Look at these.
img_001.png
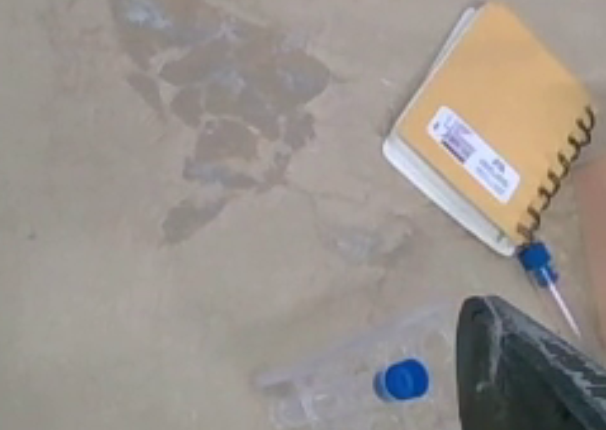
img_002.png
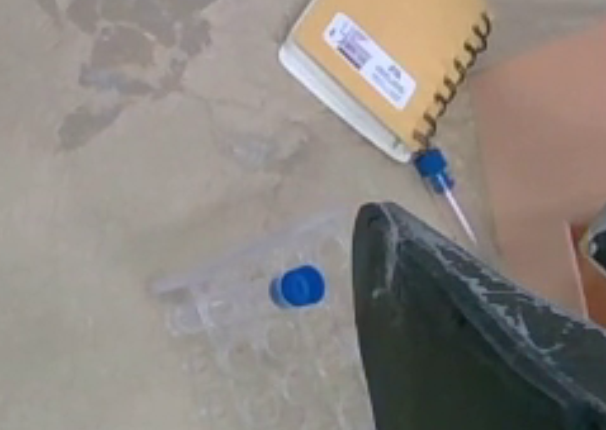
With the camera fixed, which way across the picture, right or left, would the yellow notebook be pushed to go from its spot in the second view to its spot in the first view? Right.
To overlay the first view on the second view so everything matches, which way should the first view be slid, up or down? Up.
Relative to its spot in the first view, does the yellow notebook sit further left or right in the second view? Left.
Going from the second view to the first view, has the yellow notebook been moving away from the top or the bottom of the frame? The top.
